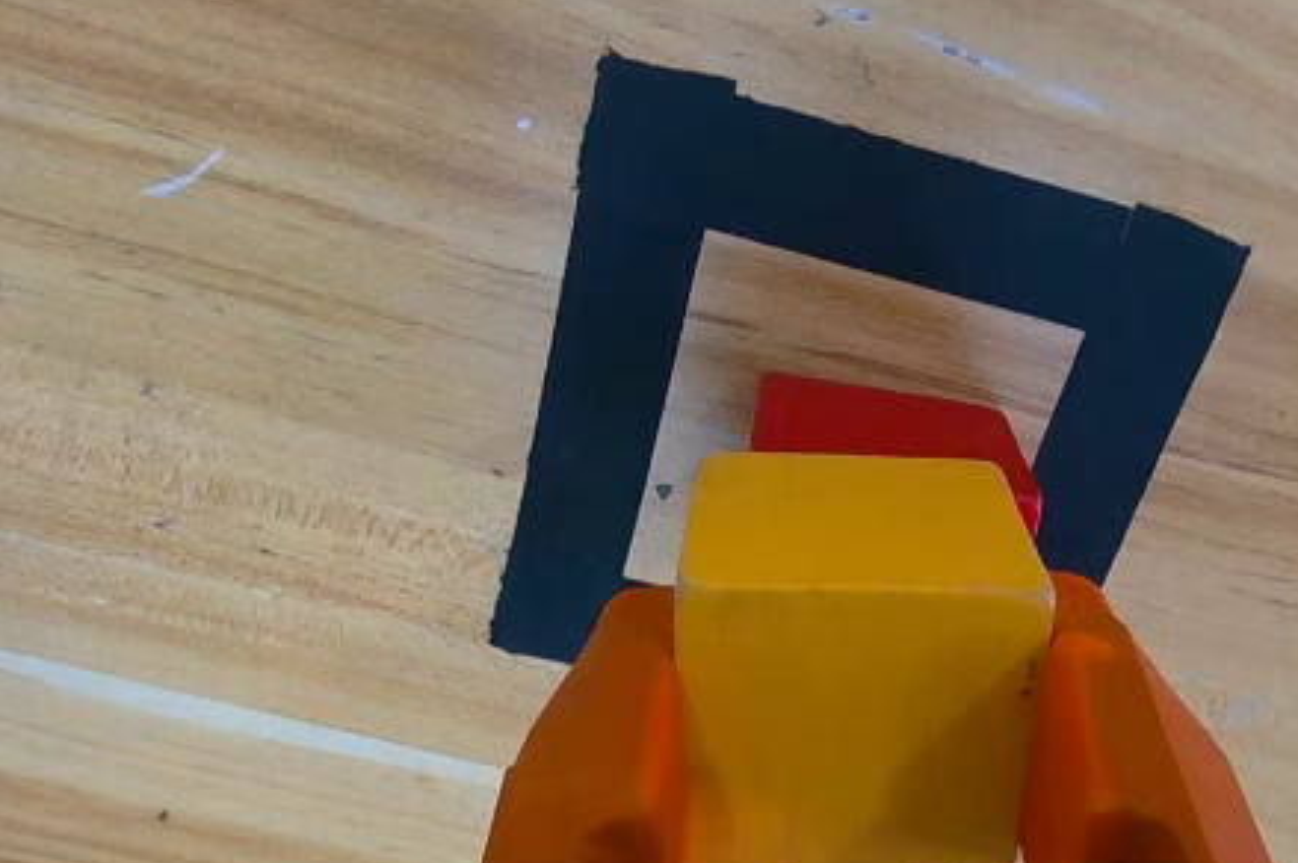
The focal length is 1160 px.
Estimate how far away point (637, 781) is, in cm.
10.6
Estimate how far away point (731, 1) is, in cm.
16.5
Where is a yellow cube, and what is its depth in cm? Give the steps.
Position in the image: (864, 595)
Opposite edges: (679, 670), (1037, 681)
Apparent size = √((1037 − 679)² + (681 − 670)²) = 358 px
Actual size ≈ 3.9 cm
Depth = focal length × actual size ÷ apparent size = 1160 × 3.9 ÷ 358 = 12.6 cm
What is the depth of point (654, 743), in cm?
11.2
